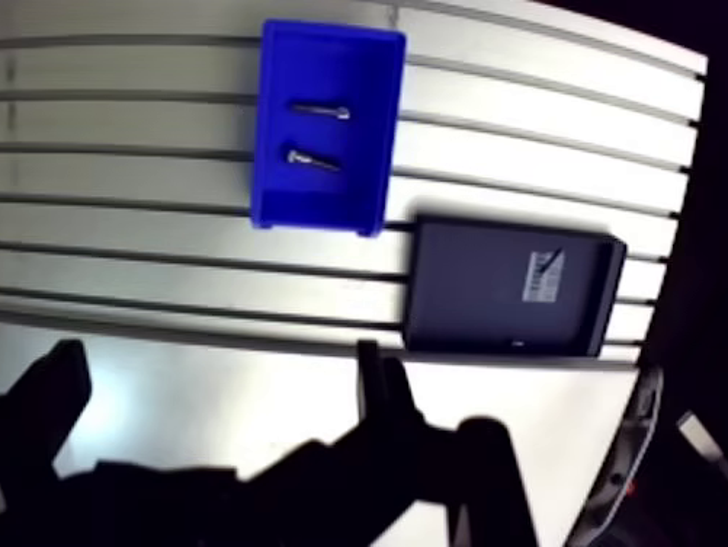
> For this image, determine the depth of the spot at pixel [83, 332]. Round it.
Approximately 49 cm.
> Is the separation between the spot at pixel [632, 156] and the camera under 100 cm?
Yes.
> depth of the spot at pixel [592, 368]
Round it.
Approximately 57 cm.
